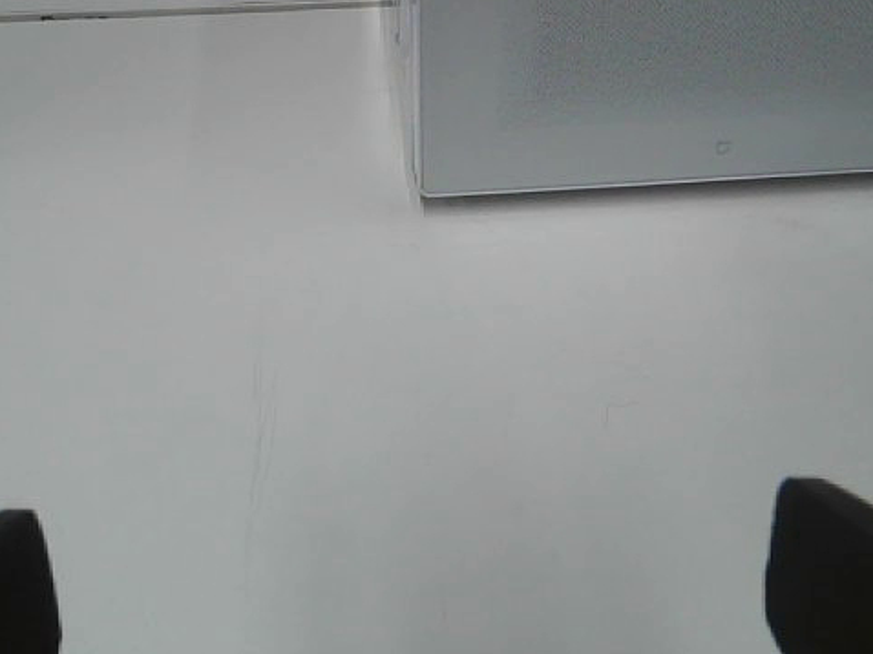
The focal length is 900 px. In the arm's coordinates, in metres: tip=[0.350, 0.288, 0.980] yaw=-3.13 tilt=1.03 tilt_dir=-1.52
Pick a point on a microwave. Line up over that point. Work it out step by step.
Microwave: pixel (694, 68)
Going straight down, the gripper lands: below the image
Error right in the image ~ 0.134 m
Error up in the image ~ 0.344 m
Image right, in the arm's axes = (cos(yaw), sin(yaw)) = (cos(-3.13), sin(-3.13)) = (-1.000, -0.012)
Image up, in the arm's axes = (-sin(yaw), cos(yaw)) = (0.012, -1.000)
Move = error right * image right + error up * image up = 0.134 * (-1.000, -0.012) + 0.344 * (0.012, -1.000) = (-0.130, -0.346) m
New position = tip + move = (0.350, 0.288) + (-0.130, -0.346) = (0.220, -0.058) m
Distance to move = sqrt((-0.130)**2 + (-0.346)**2) = 0.370 m
Lined up to begin with (within 0.02 m)? 0.370 >= 0.02, so no
